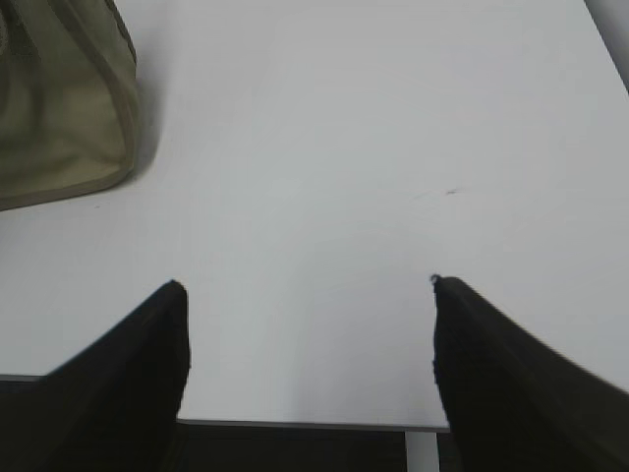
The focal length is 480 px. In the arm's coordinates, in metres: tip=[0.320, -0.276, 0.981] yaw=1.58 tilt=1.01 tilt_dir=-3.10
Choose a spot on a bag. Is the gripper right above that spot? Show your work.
Bag: pixel (59, 109)
Going straight down, the gripper lands at: (326, 447)
Gap right in the picture ≈ -0.195 m
Gap up in the picture ≈ 0.234 m
Picture right, in the arm's axes = (cos(yaw), sin(yaw)) = (cos(1.58), sin(1.58)) = (-0.009, 1.000)
Picture up, in the arm's axes = (-sin(yaw), cos(yaw)) = (-1.000, -0.009)
Move = gap right * picture right + gap up * picture up = -0.195 * (-0.009, 1.000) + 0.234 * (-1.000, -0.009) = (-0.232, -0.197) m
New position = tip + move = (0.320, -0.276) + (-0.232, -0.197) = (0.088, -0.473) m
Distance to move = sqrt((-0.232)^2 + (-0.197)^2) = 0.304 m
Lined up (within 0.02 m)? 0.304 >= 0.02, so no
